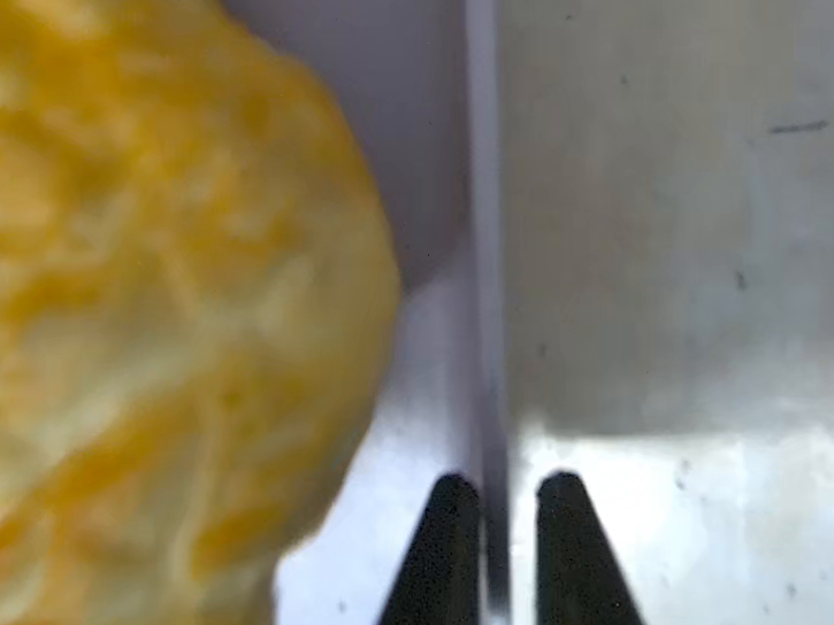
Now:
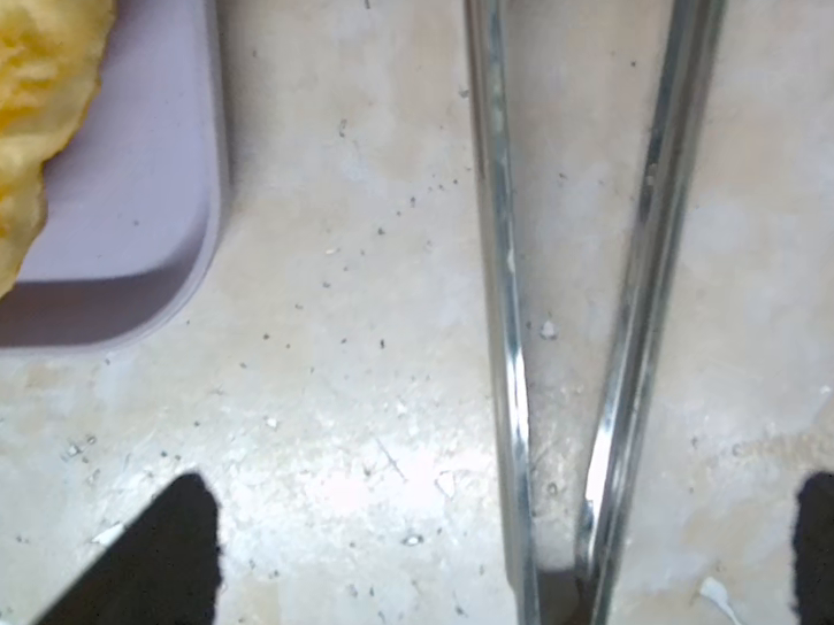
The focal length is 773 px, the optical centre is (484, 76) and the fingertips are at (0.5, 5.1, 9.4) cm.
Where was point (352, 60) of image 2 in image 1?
[708, 362]
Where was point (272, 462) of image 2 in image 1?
out of view
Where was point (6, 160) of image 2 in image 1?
[232, 590]
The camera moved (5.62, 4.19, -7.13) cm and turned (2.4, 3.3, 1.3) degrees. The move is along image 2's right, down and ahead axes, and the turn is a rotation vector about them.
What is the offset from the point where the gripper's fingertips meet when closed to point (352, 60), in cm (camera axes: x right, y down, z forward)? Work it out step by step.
Same point in image 1: (708, 362)
Lens distortion: small
Without the rotation = (708, 362) rotated by (-2.4, -3.3, -1.3) degrees = (670, 390)
Shift in y = 390 - 60 = 330 px
Pixels from centre = 390 - 76 = 314 px
Depth = (focal length * move down - pixels from centre * move ahead) / shift = (773 * 4.19 - 314 * (-7.13)) / 330 = (3238.87 - (-2238.82)) / 330 = 5477.69 / 330 = 16.6 cm
Right of the camera = (x - centre x) * depth / focal length = (352 - 484) * 16.6 / 773 = -2.8 cm
Down from the camera = (y - centre y) * depth / focal length = (60 - 76) * 16.6 / 773 = -0.3 cm
Offset = (right, down, depth) - fingertips = (-2.8, -0.3, 16.6) - (0.5, 5.1, 9.4) = (-3.3, -5.4, 7.2) cm
Between the fingers? no
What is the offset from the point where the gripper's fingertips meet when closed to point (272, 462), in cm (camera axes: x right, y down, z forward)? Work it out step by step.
Same point in image 1: out of view, so can't triangulate
Estimated depth ~ 18.7 cm
Right of the camera ~ -5.2 cm
Down from the camera ~ 8.8 cm
Offset = (right, down, depth) - fingertips = (-5.2, 8.8, 18.7) - (0.5, 5.1, 9.4) = (-5.7, 3.7, 9.3) cm
Between the fingers? no
